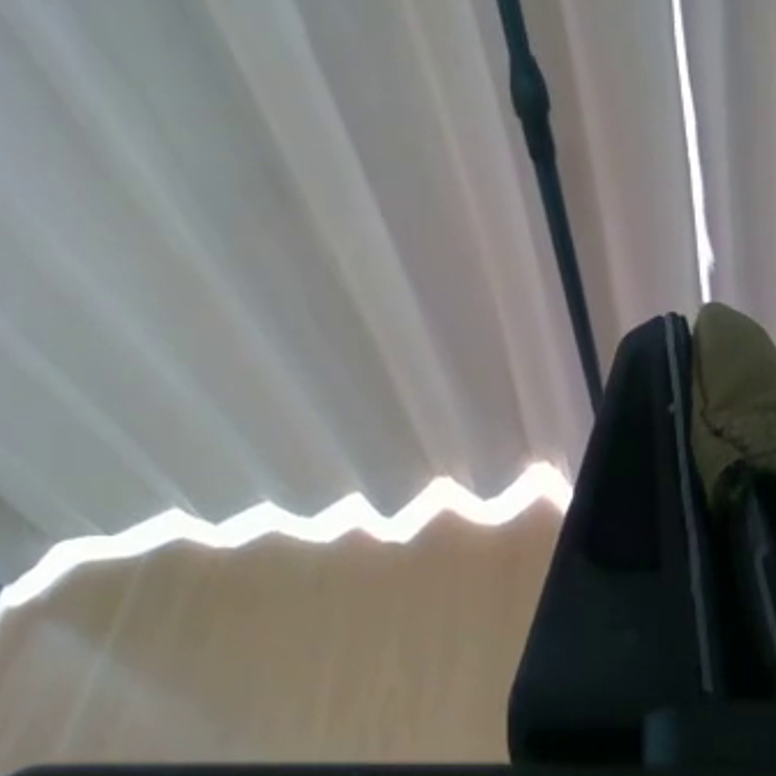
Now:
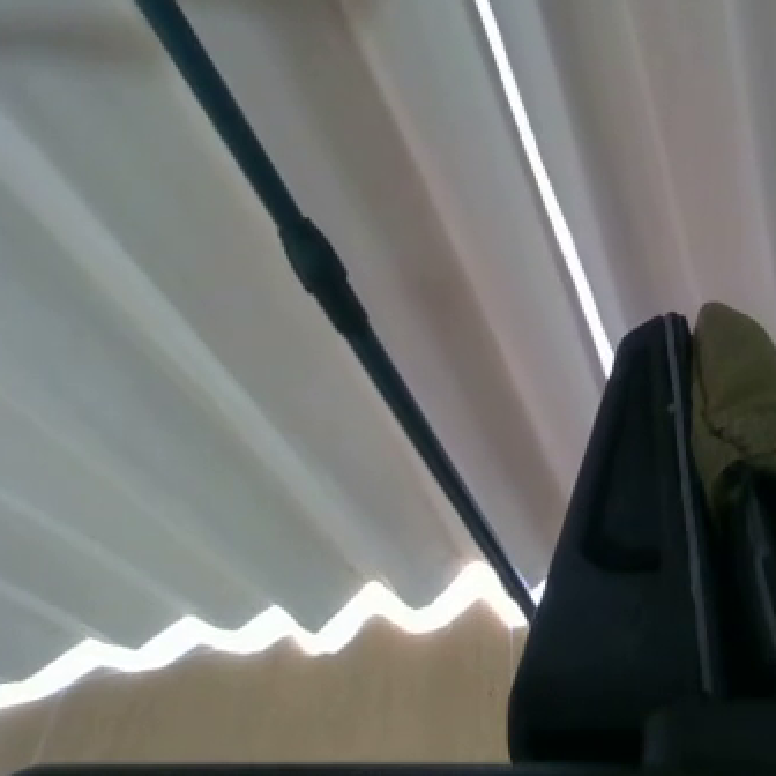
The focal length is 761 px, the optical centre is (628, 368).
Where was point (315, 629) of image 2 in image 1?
[388, 514]
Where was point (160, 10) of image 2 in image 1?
out of view
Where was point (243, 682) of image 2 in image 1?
[314, 566]
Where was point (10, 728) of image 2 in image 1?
[97, 582]
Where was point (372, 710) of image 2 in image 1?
[441, 584]
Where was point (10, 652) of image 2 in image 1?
[108, 506]
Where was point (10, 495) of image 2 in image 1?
[156, 343]
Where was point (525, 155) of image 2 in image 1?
[671, 55]
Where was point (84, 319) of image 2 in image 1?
[264, 176]
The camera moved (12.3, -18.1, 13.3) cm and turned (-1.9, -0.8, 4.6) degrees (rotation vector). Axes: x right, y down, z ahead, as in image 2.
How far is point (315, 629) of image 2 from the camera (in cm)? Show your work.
Same point in image 1: (388, 514)
Lens distortion: small
Without the rotation = (388, 514) rotated by (1.9, 0.8, -4.6) degrees = (412, 506)
Shift in y = 506 - 629 = -123 px
Pixels from centre = 506 - 368 = 138 px
Depth = (focal length * move down - pixels from centre * move ahead) / shift = (761 * (-18.1) - 138 * 13.3) / (-123) = (-13774.1 - 1835.4) / (-123) = -15609.5 / (-123) = 126.9 cm
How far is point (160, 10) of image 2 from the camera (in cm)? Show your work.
Same point in image 1: out of view, so can't triangulate
Depth ≈ 41.1 cm
